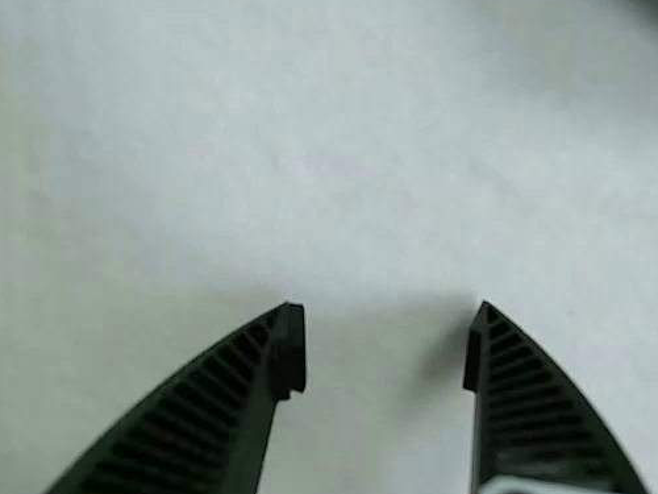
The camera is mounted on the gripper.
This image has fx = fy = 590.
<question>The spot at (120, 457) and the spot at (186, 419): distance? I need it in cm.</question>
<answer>1.3cm</answer>
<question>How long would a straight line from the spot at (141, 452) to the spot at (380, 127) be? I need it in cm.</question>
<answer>11.1cm</answer>
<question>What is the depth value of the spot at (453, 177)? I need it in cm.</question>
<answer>16.6cm</answer>
